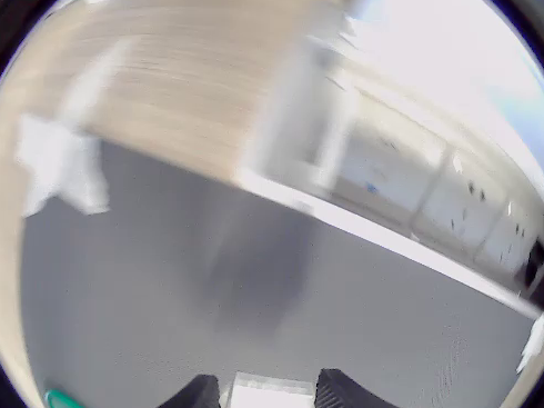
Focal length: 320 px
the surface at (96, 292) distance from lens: 11 cm
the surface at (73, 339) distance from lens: 10 cm
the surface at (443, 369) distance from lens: 11 cm
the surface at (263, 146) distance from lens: 12 cm
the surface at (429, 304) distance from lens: 11 cm
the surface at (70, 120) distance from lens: 12 cm
